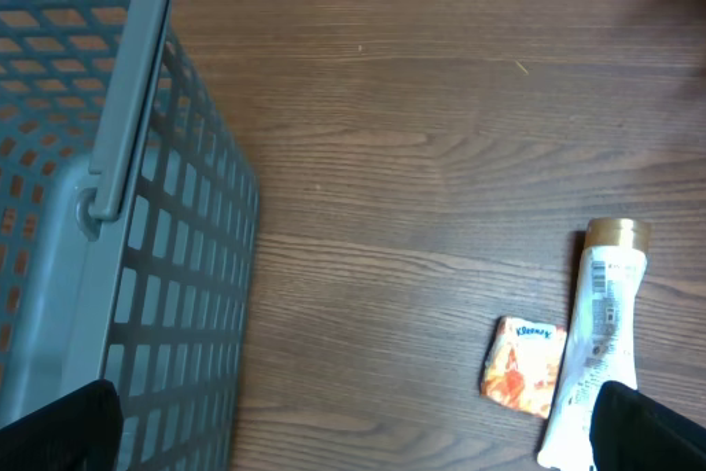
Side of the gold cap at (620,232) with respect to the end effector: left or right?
right
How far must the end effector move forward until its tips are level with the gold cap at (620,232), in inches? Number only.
10.1
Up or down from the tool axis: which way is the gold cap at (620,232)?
down
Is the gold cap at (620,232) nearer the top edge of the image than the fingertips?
yes
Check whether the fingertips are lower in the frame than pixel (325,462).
no
